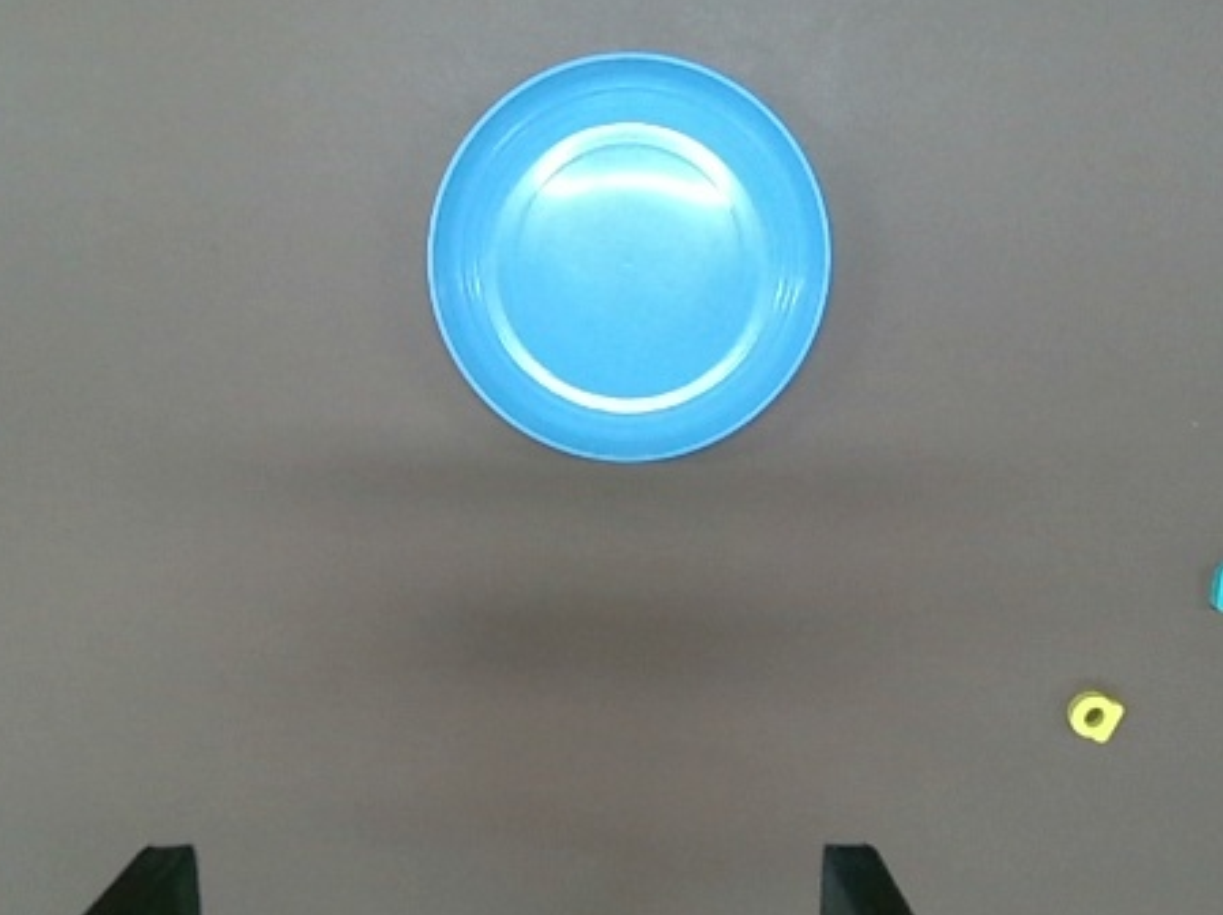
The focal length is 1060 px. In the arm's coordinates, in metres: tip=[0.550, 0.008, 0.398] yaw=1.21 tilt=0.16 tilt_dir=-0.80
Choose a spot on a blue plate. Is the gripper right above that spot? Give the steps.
Blue plate: pixel (630, 246)
Where the gripper would land: (613, 409)
Gap right in the image ≈ 0.008 m
Gap up in the image ≈ 0.082 m
Image right, in the arm's axes = (cos(yaw), sin(yaw)) = (cos(1.21), sin(1.21)) = (0.353, 0.936)
Image up, in the arm's axes = (-sin(yaw), cos(yaw)) = (-0.936, 0.353)
Move = gap right × image right + gap up × image up = 0.008 × (0.353, 0.936) + 0.082 × (-0.936, 0.353) = (-0.074, 0.036) m
Goal = tip + move = (0.550, 0.008) + (-0.074, 0.036) = (0.476, 0.044) m
Distance to move = √((-0.074)² + 0.036²) = 0.082 m
Lined up (within 0.02 m)? 0.082 ≥ 0.02, so no
